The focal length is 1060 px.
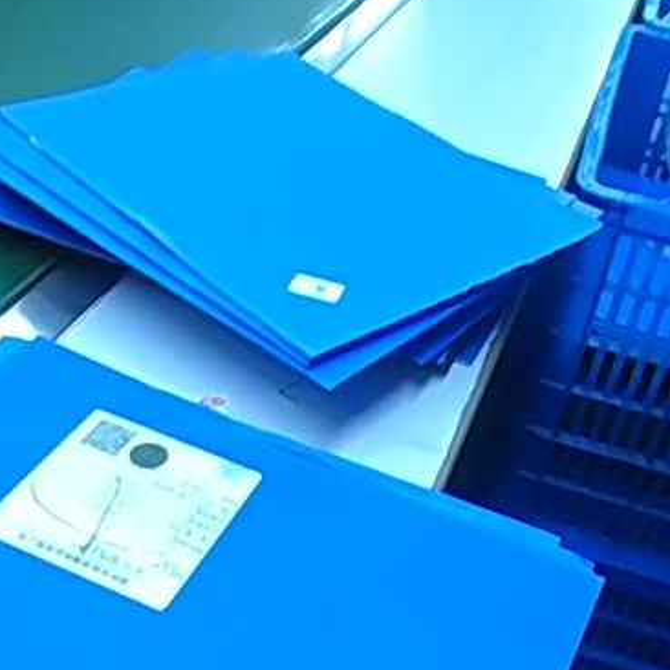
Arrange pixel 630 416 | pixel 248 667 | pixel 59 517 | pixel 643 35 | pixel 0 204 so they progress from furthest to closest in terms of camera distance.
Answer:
pixel 643 35 → pixel 630 416 → pixel 0 204 → pixel 59 517 → pixel 248 667

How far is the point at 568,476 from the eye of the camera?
1070 mm

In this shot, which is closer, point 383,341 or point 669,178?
point 383,341

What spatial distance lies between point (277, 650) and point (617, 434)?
0.646 m

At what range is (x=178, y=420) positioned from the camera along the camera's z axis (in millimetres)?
573

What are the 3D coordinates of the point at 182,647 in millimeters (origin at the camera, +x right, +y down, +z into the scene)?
(-65, 134, 452)

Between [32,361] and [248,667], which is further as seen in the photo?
[32,361]

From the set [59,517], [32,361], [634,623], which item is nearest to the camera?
[59,517]

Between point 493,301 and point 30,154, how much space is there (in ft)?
1.059

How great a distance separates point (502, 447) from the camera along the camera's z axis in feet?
3.497

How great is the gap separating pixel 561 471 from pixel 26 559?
0.696 m

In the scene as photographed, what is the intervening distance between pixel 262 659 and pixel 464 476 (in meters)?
0.652

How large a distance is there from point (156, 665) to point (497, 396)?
2.121 feet

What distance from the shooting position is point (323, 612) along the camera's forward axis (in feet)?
1.538

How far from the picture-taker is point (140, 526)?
50.2cm

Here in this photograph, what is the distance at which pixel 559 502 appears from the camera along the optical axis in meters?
1.098

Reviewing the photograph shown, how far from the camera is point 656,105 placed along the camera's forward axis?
1.300m

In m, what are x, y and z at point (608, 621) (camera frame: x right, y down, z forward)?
(0.304, 0.318, 1.163)

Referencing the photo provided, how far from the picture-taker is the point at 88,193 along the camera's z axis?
26.82 inches

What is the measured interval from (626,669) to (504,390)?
395 millimetres

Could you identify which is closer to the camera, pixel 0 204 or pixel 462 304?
pixel 462 304

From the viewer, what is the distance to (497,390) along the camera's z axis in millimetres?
1038

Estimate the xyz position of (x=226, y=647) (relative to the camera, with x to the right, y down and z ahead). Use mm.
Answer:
(-47, 135, 455)
